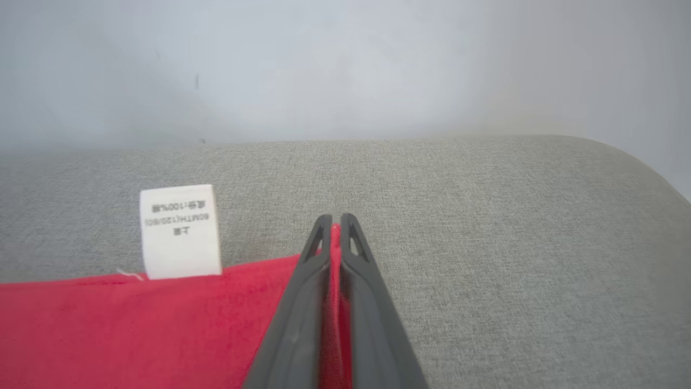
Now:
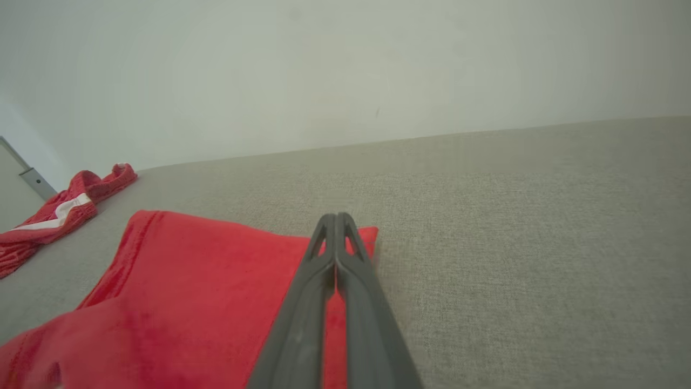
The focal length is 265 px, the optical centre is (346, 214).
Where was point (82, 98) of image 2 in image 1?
out of view
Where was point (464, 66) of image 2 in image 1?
[308, 31]
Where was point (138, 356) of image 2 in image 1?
out of view
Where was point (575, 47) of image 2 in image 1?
[456, 23]
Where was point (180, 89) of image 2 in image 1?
out of view
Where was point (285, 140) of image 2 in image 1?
[53, 126]
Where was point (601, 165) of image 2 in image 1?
[462, 281]
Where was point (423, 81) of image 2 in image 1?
[250, 48]
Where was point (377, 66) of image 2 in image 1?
[167, 14]
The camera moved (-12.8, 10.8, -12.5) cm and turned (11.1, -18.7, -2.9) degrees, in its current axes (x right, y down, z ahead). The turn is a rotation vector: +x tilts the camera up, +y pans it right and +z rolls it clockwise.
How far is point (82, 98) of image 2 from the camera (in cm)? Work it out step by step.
Same point in image 1: out of view, so can't triangulate
Depth by eye: about 67.7 cm
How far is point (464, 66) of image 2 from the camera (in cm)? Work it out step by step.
Same point in image 1: (308, 31)
Lens distortion: small
Without the rotation = (308, 31) rotated by (-11.1, 18.7, 2.9) degrees = (402, 98)
Disparity in x = 402 - 464 = -62 px
Pixels from centre = 402 - 346 = 56 px
Depth = (focal length * move right - pixels from centre * move ahead) / disparity = (265 * (-12.8) - 56 * (-12.5)) / (-62) = (-3392 - (-700)) / (-62) = -2692 / (-62) = 43.4 cm
